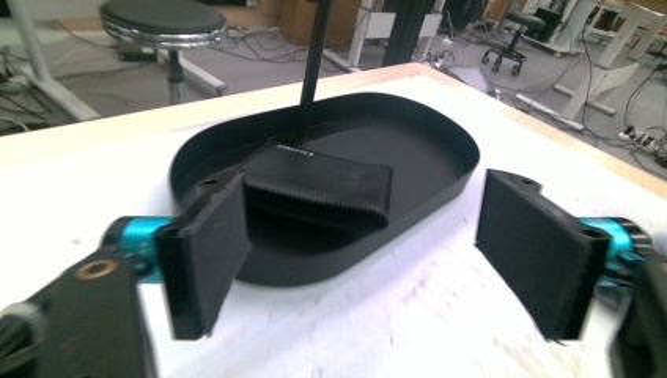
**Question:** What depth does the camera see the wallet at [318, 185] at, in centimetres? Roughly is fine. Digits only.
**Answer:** 23

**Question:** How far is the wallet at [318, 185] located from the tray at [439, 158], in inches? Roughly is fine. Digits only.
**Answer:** 7

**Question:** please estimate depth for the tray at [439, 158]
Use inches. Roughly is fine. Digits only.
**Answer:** 14

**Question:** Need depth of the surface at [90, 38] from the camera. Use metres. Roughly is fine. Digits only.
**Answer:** 1.85

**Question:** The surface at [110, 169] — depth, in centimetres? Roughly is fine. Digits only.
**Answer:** 26

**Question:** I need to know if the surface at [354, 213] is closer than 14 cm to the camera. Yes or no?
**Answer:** no

